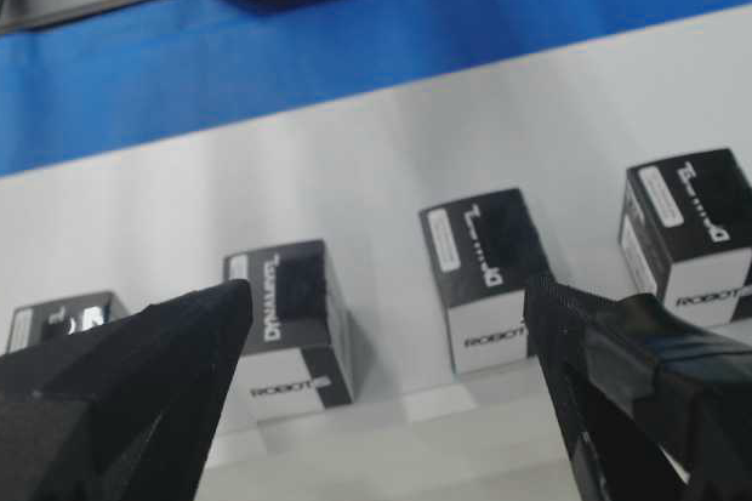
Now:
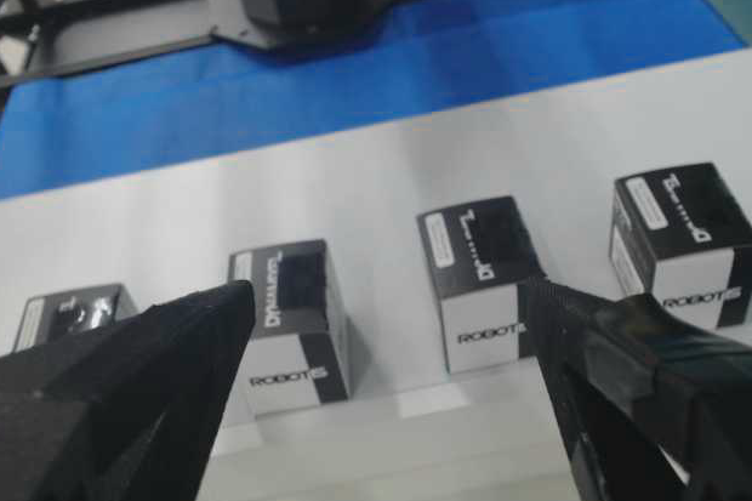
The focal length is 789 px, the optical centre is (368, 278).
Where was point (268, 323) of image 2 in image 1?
[268, 336]
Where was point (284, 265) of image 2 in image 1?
[281, 270]
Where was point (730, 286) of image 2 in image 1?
[747, 284]
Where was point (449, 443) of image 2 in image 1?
[456, 442]
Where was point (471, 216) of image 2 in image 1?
[476, 212]
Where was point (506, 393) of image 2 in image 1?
[514, 395]
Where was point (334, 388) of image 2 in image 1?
[337, 394]
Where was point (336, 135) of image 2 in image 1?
[329, 106]
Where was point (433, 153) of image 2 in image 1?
[431, 126]
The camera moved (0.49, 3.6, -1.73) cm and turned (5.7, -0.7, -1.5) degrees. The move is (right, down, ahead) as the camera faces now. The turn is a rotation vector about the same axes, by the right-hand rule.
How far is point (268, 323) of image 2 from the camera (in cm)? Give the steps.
In image 1: (268, 336)
Lens distortion: small
Without the rotation = (268, 336) rotated by (-5.7, 0.7, 1.5) degrees = (274, 413)
Parallax in y = 413 - 323 = 90 px
Pixels from centre = 413 - 278 = 135 px
Depth = (focal length × move down - pixels from centre × move ahead) / parallax = (789 × 3.6 - 135 × (-1.73)) / 90 = (2840.4 - (-233.55)) / 90 = 3073.95 / 90 = 34.2 cm
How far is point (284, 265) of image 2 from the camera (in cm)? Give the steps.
In image 1: (281, 270)
Lens distortion: small
Without the rotation = (281, 270) rotated by (-5.7, 0.7, 1.5) degrees = (290, 346)
Parallax in y = 346 - 265 = 81 px
Pixels from centre = 346 - 278 = 68 px
Depth = (focal length × move down - pixels from centre × move ahead) / parallax = (789 × 3.6 - 68 × (-1.73)) / 81 = (2840.4 - (-117.64)) / 81 = 2958.04 / 81 = 36.5 cm
